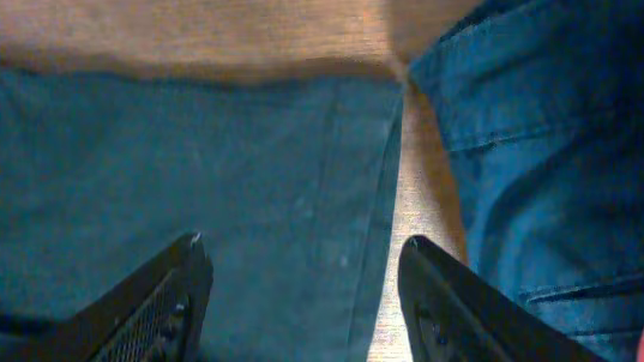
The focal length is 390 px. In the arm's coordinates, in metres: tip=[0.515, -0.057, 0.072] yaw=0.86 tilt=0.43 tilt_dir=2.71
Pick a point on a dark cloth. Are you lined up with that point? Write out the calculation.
Dark cloth: pixel (552, 78)
Where the gripper would land: (324, 230)
Error right in the image ≈ 0.072 m
Error up in the image ≈ 0.058 m
Image right, in the arm's axes = (cos(yaw), sin(yaw)) = (cos(0.86), sin(0.86)) = (0.652, 0.758)
Image up, in the arm's axes = (-sin(yaw), cos(yaw)) = (-0.758, 0.652)
Move = error right × image right + error up × image up = 0.072 × (0.652, 0.758) + 0.058 × (-0.758, 0.652) = (0.003, 0.092) m
Goal = tip + move = (0.515, -0.057) + (0.003, 0.092) = (0.518, 0.035) m
Distance to move = √(0.003² + 0.092²) = 0.092 m
Lined up (within 0.02 m)? 0.092 ≥ 0.02, so no
